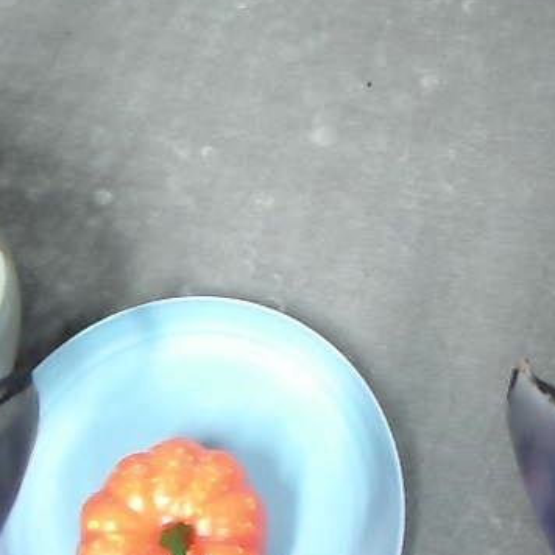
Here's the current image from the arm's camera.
Lining my fingers up with the blue plate at pixel (228, 374) takes a sideways move of 2.4 cm left.
The remaining forward travel before the fingers are even with the blue plate at pixel (228, 374) is 20.6 cm.
